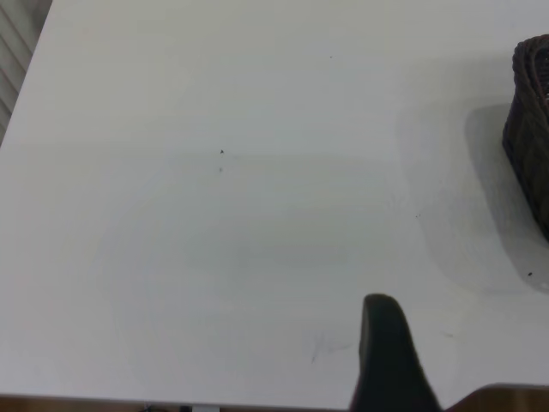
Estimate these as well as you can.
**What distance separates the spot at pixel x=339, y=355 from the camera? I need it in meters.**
0.416 meters.

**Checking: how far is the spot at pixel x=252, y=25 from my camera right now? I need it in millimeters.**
588 millimeters.

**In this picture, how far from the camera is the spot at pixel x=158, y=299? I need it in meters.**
0.440 meters.

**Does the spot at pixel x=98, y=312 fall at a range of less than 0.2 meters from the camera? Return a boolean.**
False

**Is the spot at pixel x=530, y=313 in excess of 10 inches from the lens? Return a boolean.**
True

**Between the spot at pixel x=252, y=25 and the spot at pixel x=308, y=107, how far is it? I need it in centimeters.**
12.9 centimeters.

